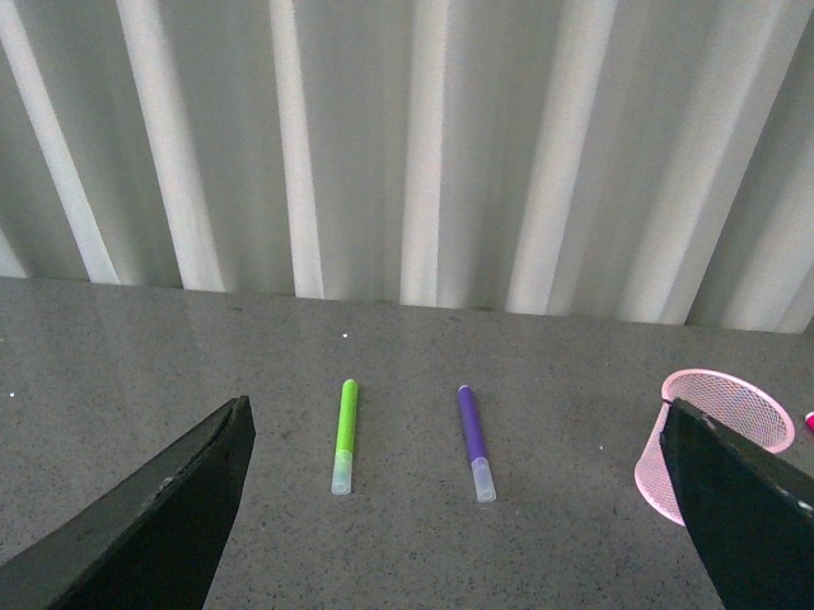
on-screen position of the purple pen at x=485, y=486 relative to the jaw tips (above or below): Below.
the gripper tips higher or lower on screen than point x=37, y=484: Higher.
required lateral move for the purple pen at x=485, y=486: Right.
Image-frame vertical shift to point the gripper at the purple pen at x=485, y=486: Down.
